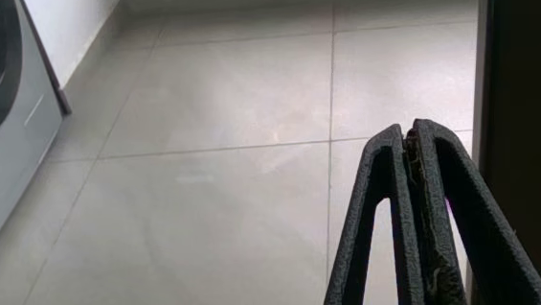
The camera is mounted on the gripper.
- At what distance from the camera does pixel <123, 207> appear in meters?
- 1.36 m.
- Quick one: depth of pixel <304, 26> in meters?
- 1.79 m.
- Pixel <440, 66> is how far from the camera in meters?
- 1.57 m.
- depth of pixel <427, 90>
Give it in meters.
- 1.51 m.
- what depth is pixel <203, 88> at
Give it in meters.
- 1.63 m.
